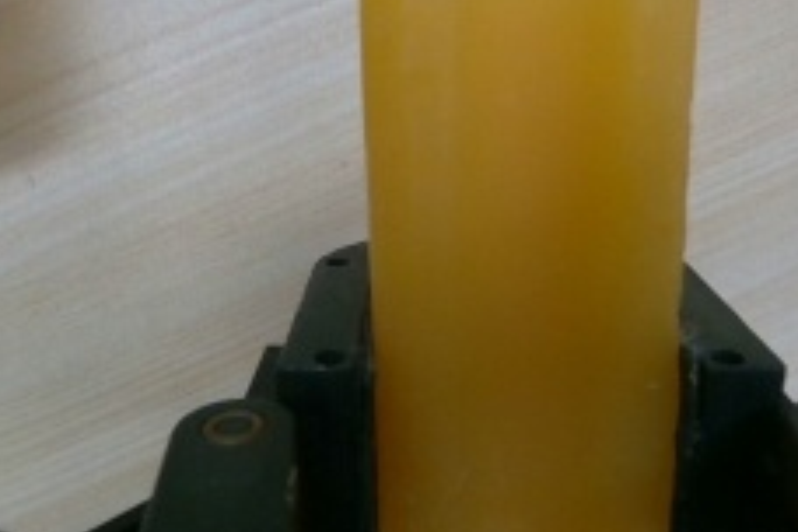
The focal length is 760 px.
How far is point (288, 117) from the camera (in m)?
0.192
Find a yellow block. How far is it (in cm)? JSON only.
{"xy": [530, 26], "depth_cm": 6.7}
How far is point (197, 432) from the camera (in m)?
0.071
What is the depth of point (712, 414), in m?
0.076
